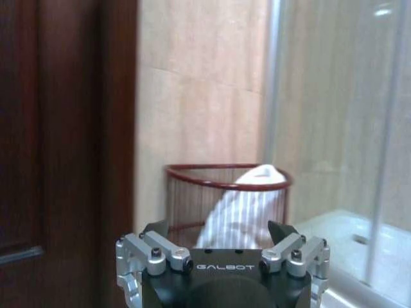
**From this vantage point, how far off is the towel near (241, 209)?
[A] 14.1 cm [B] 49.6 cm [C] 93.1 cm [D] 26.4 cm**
B

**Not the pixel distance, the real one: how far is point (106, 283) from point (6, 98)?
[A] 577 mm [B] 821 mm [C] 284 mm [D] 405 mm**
D

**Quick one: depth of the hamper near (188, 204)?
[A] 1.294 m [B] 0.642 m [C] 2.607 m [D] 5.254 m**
B

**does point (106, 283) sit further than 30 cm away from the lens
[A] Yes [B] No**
A

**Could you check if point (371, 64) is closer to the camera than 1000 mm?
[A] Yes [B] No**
A

